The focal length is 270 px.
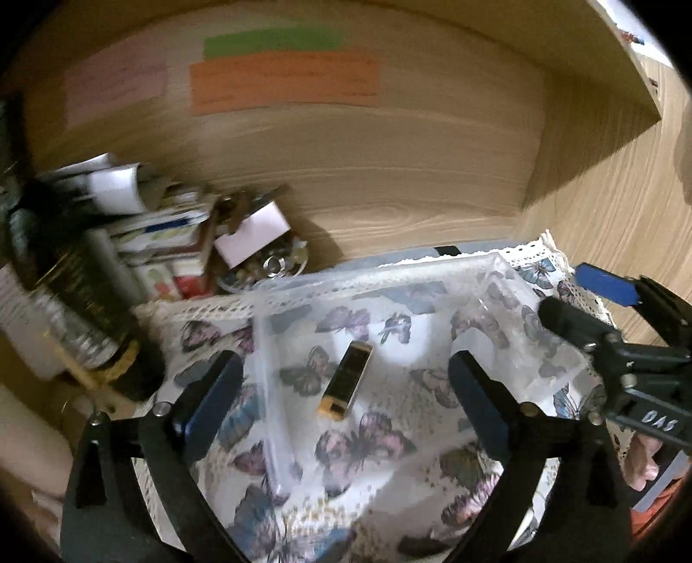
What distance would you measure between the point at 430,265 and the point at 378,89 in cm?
23.1

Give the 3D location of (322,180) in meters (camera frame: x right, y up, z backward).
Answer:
(-0.028, 0.120, -0.305)

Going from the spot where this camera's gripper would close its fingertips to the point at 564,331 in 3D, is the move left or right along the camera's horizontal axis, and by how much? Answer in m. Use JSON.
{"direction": "right", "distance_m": 0.111}

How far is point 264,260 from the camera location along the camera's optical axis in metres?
0.268

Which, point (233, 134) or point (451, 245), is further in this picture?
point (451, 245)

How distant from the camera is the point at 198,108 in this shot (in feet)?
0.666

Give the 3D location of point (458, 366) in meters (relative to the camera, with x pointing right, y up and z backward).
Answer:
(0.048, -0.036, -0.100)

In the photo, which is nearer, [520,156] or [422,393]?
[422,393]

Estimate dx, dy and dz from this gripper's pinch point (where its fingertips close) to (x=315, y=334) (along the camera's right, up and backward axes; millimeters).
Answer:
(-30, -21, -132)

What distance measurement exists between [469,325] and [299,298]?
7.68 inches

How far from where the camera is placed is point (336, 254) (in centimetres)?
38.1

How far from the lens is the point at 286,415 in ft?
0.641

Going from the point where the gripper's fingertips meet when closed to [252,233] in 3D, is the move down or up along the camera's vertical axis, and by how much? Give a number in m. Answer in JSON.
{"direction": "up", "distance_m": 0.080}

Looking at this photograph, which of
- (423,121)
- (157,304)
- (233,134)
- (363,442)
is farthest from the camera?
(423,121)

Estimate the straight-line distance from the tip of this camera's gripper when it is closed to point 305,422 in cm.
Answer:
10.7

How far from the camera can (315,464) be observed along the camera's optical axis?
166mm

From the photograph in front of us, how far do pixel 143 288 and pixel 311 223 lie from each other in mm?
220

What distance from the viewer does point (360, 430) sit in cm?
19.0

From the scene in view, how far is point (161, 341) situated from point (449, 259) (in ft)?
1.222

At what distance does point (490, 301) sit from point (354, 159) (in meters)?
0.248

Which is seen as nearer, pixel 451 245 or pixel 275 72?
pixel 275 72

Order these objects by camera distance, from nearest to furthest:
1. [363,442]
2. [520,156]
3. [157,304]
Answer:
[363,442] → [157,304] → [520,156]

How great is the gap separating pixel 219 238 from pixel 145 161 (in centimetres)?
14.1

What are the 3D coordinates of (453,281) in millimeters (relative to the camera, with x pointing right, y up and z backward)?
(145, -2, -334)

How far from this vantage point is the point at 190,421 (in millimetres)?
63

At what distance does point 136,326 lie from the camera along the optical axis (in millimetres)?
182

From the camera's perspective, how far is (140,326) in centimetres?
19.1
